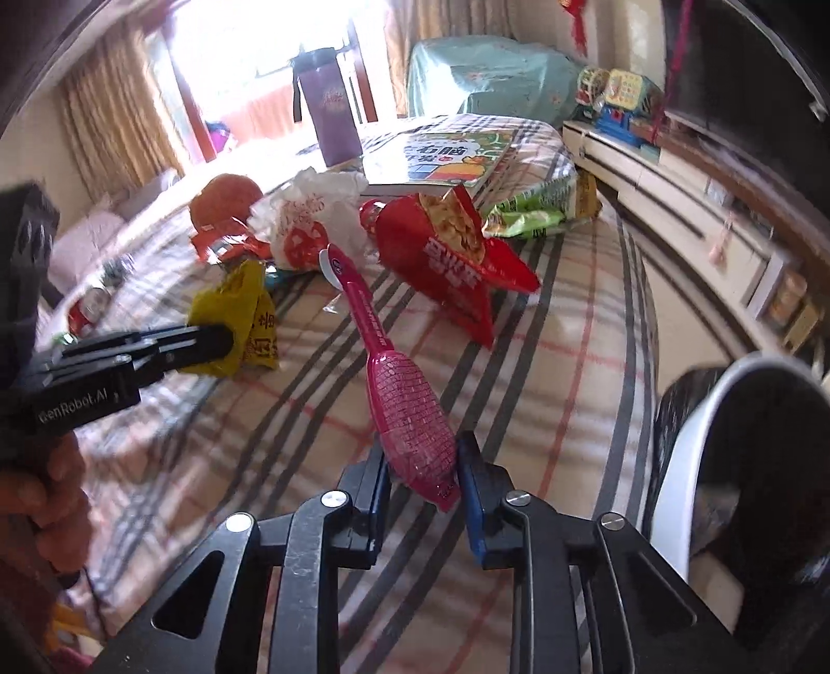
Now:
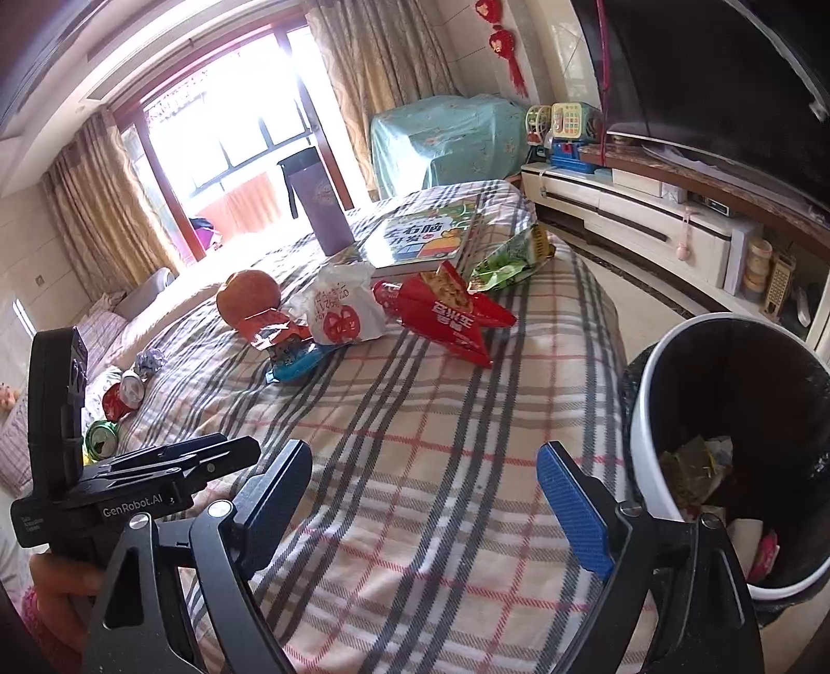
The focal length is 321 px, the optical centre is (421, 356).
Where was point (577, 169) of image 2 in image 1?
[623, 139]
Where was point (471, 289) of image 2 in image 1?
[486, 230]
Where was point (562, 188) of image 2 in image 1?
[602, 154]
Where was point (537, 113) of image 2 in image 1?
[592, 73]
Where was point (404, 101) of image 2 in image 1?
[453, 33]
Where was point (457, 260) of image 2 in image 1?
[476, 191]
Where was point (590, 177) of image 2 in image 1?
[635, 151]
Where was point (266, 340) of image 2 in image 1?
[214, 254]
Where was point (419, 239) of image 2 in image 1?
[434, 160]
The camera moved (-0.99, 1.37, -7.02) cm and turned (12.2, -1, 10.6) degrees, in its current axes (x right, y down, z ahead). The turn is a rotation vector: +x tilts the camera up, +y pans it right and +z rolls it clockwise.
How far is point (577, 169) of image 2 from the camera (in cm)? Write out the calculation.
In image 1: (623, 139)
Lens distortion: too large to triangulate
Depth ~ 114.5 cm
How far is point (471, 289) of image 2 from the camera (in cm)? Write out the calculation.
In image 1: (486, 230)
Lens distortion: too large to triangulate
Depth ~ 27.9 cm
